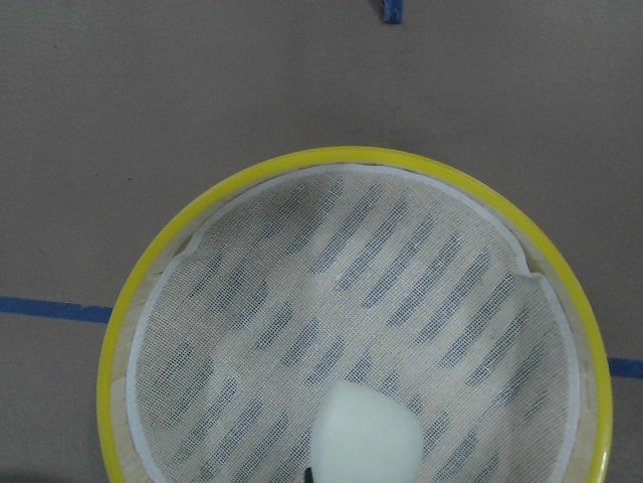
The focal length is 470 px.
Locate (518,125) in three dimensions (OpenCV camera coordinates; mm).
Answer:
(105, -63, 248)

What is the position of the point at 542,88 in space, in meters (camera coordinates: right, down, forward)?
(0.116, -0.083, 0.247)

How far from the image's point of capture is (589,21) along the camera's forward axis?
0.802ft

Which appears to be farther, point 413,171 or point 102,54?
point 102,54

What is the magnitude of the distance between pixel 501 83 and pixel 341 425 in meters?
0.196

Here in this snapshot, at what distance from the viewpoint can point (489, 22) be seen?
250 mm

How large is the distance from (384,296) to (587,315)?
0.089 metres

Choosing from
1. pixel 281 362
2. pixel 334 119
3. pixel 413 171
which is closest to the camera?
pixel 413 171

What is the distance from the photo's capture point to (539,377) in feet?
0.729

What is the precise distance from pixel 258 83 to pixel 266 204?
0.078 m

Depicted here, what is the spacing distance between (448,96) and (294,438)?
0.647 ft

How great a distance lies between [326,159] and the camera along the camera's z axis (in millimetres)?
199

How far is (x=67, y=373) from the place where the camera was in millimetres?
277

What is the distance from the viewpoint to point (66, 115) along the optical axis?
0.902ft

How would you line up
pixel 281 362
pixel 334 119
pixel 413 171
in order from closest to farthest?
pixel 413 171
pixel 281 362
pixel 334 119

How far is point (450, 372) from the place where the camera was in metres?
0.232

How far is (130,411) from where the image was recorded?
0.221m

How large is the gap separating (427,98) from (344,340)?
0.449 feet

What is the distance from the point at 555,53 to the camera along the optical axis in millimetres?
246

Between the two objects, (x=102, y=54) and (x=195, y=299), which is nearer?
(x=195, y=299)

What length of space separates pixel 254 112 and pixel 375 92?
0.223 feet

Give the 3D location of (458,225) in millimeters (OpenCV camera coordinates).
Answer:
(65, -9, 224)
